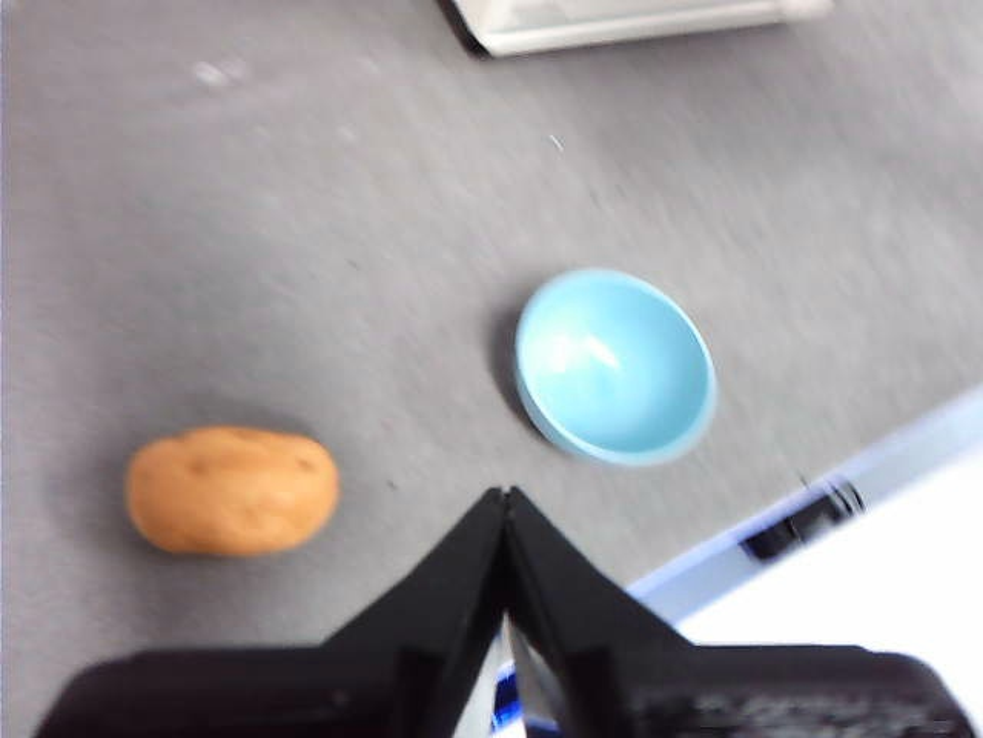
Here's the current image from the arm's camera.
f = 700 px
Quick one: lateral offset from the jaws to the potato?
Left by 4.8 in
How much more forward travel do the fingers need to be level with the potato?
6.6 in
